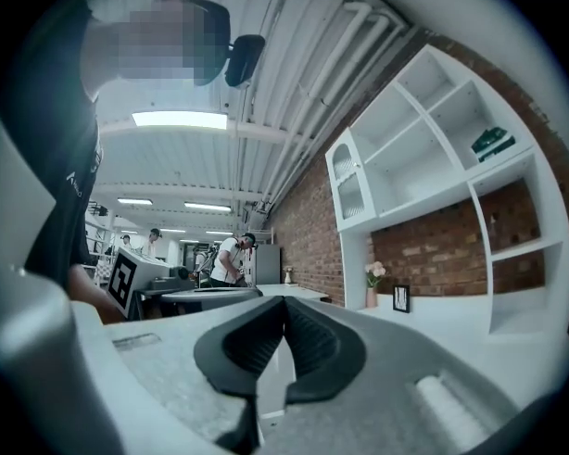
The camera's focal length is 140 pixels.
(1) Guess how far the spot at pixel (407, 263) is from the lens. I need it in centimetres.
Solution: 70.0 centimetres.
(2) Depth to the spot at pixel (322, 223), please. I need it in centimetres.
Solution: 169.5 centimetres.
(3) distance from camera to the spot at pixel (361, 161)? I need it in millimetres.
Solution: 718 millimetres.
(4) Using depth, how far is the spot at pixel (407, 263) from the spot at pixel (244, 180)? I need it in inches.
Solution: 130.9 inches.
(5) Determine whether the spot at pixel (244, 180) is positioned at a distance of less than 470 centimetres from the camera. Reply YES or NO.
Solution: YES.
